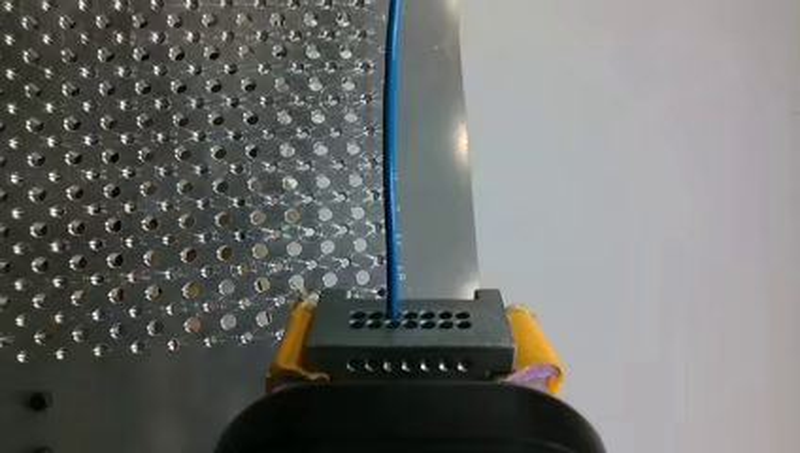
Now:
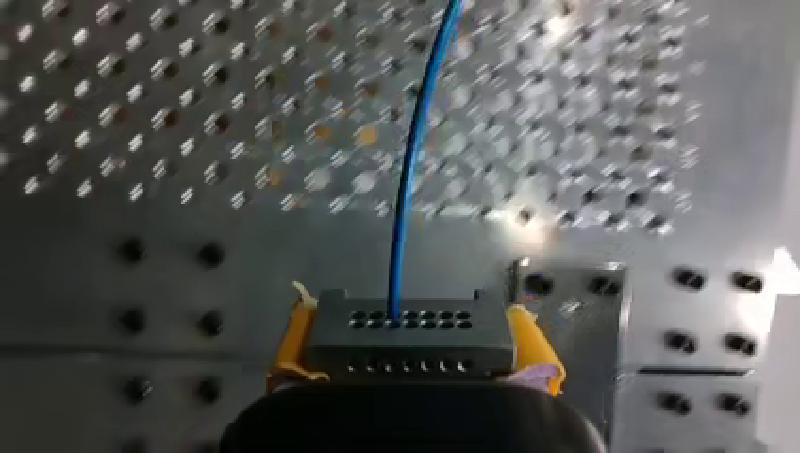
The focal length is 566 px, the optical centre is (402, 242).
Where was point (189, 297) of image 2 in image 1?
[28, 434]
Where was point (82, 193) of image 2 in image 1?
out of view
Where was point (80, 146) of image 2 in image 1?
out of view
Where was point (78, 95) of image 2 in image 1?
out of view
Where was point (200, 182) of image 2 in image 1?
[30, 346]
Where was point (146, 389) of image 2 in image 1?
out of view
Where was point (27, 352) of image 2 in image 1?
out of view
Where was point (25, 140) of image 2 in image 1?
out of view
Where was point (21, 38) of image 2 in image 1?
out of view
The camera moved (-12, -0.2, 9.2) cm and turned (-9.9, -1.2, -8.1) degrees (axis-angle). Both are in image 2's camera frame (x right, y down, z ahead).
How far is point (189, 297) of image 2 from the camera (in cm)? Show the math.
In image 1: (28, 434)
Lens distortion: small
With the camera's turn undone = (28, 434) rotated by (9.9, 1.2, 8.1) degrees = (42, 278)
Shift in x = 42 - 189 = -147 px
Pixels from centre = 42 - 402 = -360 px
Depth = (focal length * move right - pixels from centre * move ahead) / shift = (566 * (-12) - (-360) * 9.2) / (-147) = (-6792 - (-3312)) / (-147) = -3480 / (-147) = 23.7 cm
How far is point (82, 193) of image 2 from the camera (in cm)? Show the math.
In image 1: out of view, so can't triangulate
Depth: about 22.9 cm
